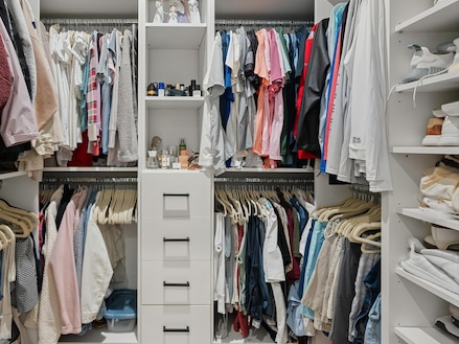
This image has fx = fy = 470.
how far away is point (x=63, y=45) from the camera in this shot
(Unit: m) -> 2.58 meters
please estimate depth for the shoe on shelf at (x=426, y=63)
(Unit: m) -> 1.73 meters
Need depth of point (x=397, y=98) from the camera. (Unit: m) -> 1.86 meters
